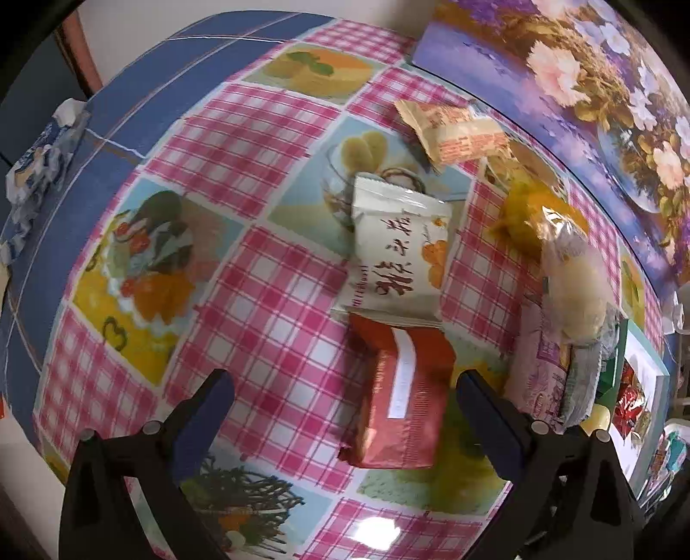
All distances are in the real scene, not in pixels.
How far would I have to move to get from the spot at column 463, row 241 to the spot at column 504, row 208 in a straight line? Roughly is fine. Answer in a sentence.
The direct distance between the spot at column 463, row 241 and the spot at column 504, row 208 works out to 5 centimeters.
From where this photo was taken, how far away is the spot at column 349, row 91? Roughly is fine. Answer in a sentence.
The distance between the camera and the spot at column 349, row 91 comes out to 19 centimeters.
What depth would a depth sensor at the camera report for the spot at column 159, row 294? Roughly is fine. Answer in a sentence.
The range from the camera to the spot at column 159, row 294 is 14 centimeters.
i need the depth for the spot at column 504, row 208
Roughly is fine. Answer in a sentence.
From the viewpoint of this photo, the spot at column 504, row 208 is 16 centimeters away.
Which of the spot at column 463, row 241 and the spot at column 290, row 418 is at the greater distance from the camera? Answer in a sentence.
Between the spot at column 463, row 241 and the spot at column 290, row 418, the greater distance from the camera belongs to the spot at column 463, row 241.
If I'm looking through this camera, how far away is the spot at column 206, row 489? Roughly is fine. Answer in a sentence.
From the viewpoint of this photo, the spot at column 206, row 489 is 11 centimeters away.
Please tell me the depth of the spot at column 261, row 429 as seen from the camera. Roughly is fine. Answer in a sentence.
The z-distance from the camera to the spot at column 261, row 429 is 13 centimeters.
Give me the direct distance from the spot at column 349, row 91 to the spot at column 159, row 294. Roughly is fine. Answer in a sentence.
Taking depth into account, the spot at column 349, row 91 and the spot at column 159, row 294 are 23 centimeters apart.
